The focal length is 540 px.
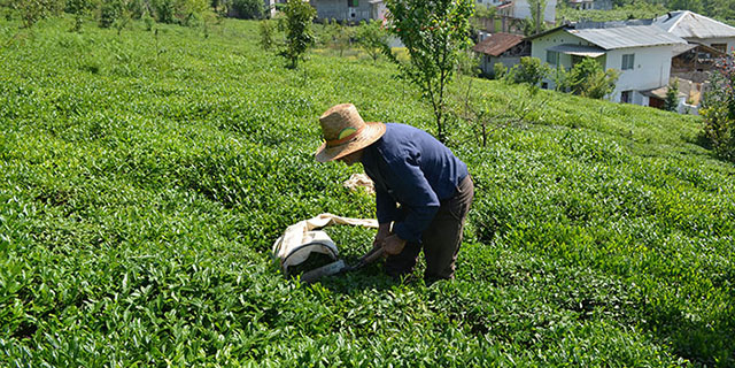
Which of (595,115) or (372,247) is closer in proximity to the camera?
(372,247)

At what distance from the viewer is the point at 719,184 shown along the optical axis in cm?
894

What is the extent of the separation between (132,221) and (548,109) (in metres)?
14.6

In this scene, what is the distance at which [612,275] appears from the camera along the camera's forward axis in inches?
205

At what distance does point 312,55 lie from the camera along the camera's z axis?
26.0m

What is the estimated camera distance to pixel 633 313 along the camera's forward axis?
15.5 ft

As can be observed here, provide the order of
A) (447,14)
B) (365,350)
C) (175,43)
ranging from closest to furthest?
(365,350)
(447,14)
(175,43)

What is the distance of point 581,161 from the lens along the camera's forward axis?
9609 mm

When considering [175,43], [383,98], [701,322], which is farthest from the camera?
[175,43]

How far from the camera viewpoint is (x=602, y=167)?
8.98 m

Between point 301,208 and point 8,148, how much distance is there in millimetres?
4014

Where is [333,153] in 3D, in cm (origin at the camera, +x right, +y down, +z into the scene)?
(-27, -24, 425)

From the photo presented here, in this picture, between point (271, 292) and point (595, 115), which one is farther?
point (595, 115)

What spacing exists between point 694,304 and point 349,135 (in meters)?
3.43

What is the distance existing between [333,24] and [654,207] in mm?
38918

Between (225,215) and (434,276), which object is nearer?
(434,276)

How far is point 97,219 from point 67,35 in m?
19.2

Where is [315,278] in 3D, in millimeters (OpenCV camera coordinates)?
(-469, 850, 4871)

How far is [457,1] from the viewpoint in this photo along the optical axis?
8664 mm

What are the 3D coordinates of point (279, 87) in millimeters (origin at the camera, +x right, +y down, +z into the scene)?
(-2301, -2512, 14219)

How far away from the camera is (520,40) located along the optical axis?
4366 cm

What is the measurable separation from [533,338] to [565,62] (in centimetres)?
3799

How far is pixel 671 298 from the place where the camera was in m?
4.86
